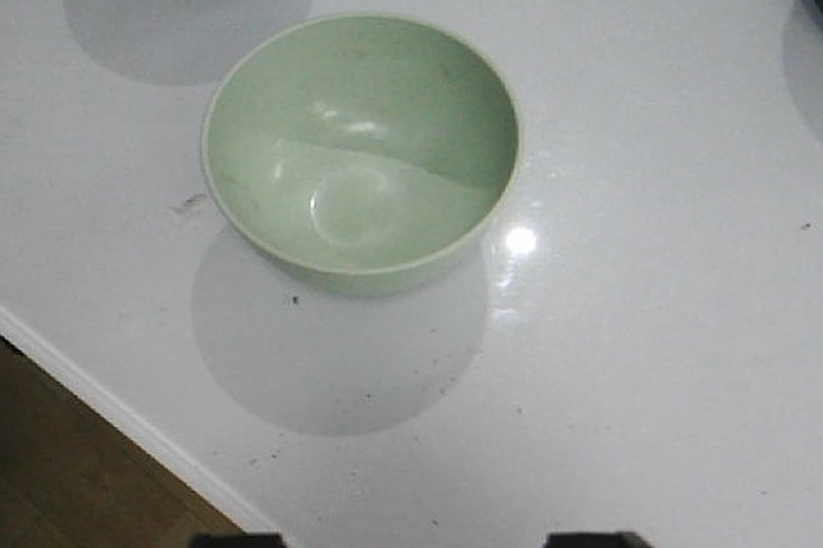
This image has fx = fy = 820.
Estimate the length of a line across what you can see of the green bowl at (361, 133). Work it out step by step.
True span ≈ 12.4 cm
Edge pixels: (243, 62), (481, 229)
Span in pixels = √((481 - 243)² + (229 - 62)²) = 291 px
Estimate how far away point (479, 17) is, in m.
0.452
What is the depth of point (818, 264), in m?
0.390
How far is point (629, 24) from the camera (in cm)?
45.0
